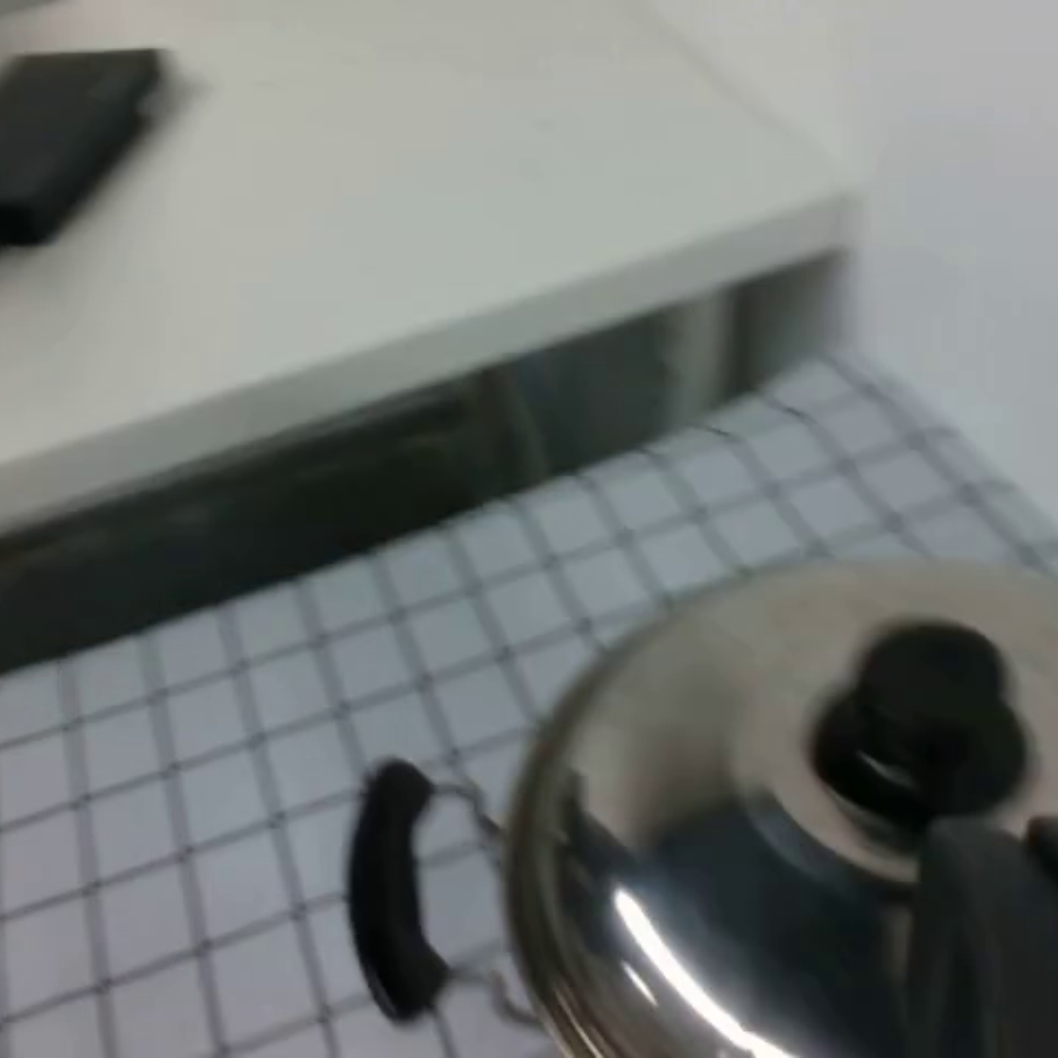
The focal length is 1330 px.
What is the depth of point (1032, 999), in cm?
8.6
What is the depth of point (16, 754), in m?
0.654
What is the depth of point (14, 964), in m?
0.569
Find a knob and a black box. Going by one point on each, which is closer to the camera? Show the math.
Knob: pixel (922, 715), depth ≈ 32.8 cm
Black box: pixel (18, 150), depth ≈ 83.6 cm
Compare the depths: 32.8 < 83.6
Closer: knob
